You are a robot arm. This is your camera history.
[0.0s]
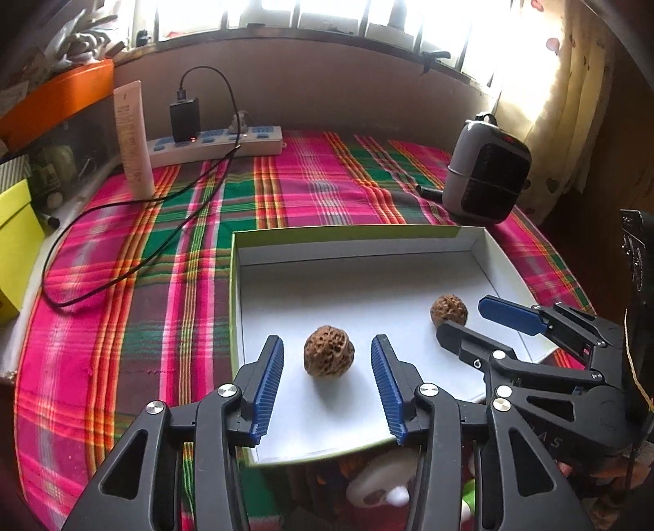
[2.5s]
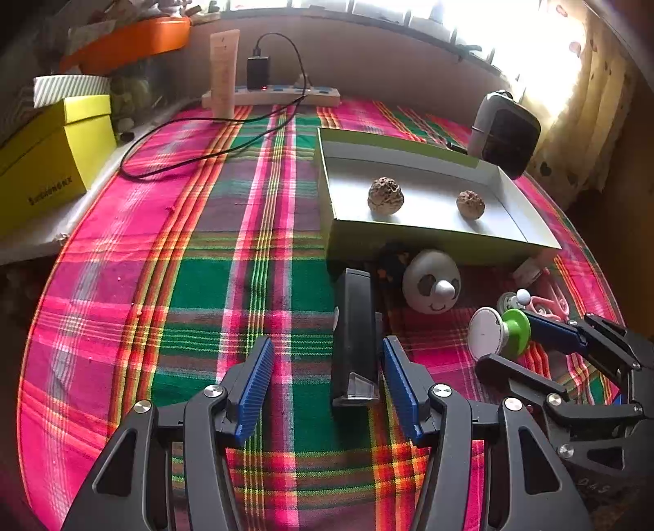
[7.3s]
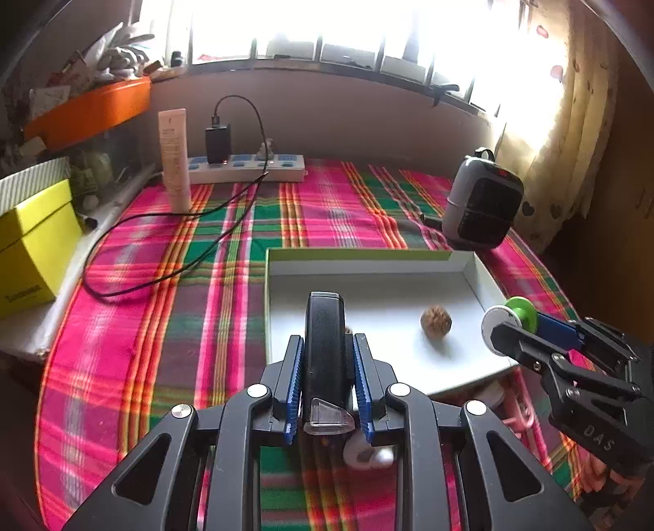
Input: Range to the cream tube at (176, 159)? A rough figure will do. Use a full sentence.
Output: The distance between the lens and the cream tube at (176, 159) is 0.25 meters.
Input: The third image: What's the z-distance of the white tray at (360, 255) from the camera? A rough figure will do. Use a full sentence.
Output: The distance from the camera to the white tray at (360, 255) comes out to 0.25 meters.
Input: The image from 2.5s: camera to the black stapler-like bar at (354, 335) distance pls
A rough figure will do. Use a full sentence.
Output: The black stapler-like bar at (354, 335) sits 0.11 meters from the camera.
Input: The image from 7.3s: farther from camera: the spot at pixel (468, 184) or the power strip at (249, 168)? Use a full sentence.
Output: Of the pair the spot at pixel (468, 184) and the power strip at (249, 168), the one farther out is the power strip at (249, 168).
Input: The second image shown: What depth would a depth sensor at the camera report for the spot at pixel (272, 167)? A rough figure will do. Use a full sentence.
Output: The distance from the camera to the spot at pixel (272, 167) is 0.23 meters.
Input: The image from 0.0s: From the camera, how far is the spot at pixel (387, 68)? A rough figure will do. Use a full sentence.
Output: The spot at pixel (387, 68) is at a depth of 0.39 meters.
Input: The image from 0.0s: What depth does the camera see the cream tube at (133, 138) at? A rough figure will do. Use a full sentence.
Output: The estimated depth of the cream tube at (133, 138) from the camera is 0.18 meters.
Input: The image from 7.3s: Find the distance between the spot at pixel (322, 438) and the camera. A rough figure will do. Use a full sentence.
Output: The estimated depth of the spot at pixel (322, 438) from the camera is 0.14 meters.
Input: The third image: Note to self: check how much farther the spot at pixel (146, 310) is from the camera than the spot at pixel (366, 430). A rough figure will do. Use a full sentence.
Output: The depth offset of the spot at pixel (146, 310) relative to the spot at pixel (366, 430) is 0.12 meters.
